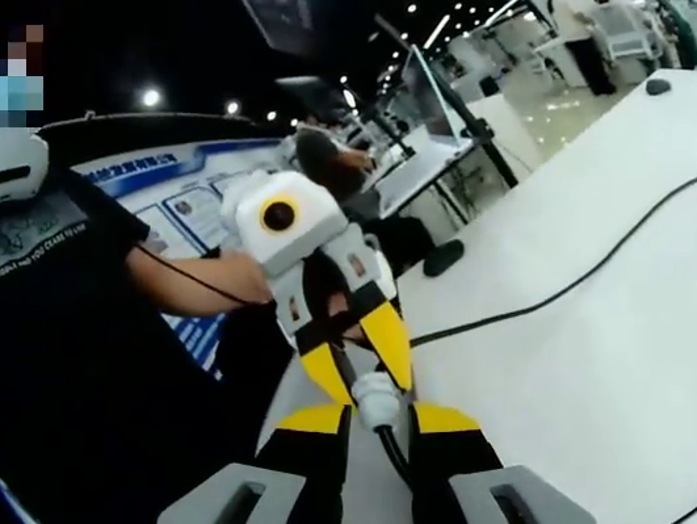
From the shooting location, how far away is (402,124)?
4896mm

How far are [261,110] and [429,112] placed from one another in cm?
432.0

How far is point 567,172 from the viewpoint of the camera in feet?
1.36

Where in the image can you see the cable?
(391,449)

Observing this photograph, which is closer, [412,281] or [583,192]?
[583,192]

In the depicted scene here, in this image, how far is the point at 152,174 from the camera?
1.84 meters

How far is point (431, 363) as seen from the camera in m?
0.37

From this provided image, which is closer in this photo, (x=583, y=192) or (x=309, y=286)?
(x=309, y=286)

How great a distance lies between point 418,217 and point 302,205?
1.59 meters

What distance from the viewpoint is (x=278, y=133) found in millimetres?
4410

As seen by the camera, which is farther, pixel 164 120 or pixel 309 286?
pixel 164 120

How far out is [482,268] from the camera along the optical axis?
0.44m

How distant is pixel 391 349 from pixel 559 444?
0.20 m

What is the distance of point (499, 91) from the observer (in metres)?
3.95

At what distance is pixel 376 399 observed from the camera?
0.11m

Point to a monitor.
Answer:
(290, 3)

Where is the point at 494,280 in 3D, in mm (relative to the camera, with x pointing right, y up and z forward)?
(230, -28, 397)

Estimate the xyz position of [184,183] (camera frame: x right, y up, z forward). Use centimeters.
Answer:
(-147.8, 70.8, 211.2)

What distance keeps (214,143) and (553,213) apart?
11.360 feet
